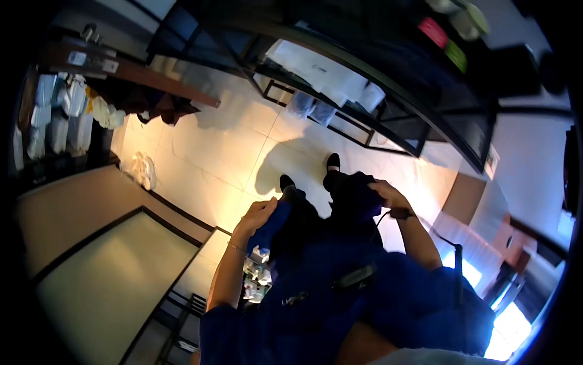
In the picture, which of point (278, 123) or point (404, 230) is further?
point (278, 123)

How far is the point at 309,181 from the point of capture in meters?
1.16

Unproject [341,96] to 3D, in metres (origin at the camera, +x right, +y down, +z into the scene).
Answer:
(0.156, -0.271, 0.529)

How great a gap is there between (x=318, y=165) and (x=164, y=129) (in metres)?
1.12

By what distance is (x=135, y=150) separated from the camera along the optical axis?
1.13m

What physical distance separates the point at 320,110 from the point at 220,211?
931 mm

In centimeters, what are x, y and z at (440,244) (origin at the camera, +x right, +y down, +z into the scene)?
(134.9, 58.8, 122.4)

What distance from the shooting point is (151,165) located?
1096 millimetres

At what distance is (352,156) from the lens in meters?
1.13

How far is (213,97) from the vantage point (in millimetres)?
1054

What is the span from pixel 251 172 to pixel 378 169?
2.748ft

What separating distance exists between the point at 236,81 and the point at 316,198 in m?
0.92

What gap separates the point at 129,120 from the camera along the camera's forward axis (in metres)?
1.03

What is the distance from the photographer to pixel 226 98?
1.06 meters

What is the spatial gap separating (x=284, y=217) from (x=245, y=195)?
28.54 inches

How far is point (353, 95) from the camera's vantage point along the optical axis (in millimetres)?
519

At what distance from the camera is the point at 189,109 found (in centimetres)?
82.5

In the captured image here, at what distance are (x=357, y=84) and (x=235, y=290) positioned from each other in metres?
0.66

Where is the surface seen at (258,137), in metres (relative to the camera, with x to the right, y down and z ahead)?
(-0.207, -0.274, 1.123)
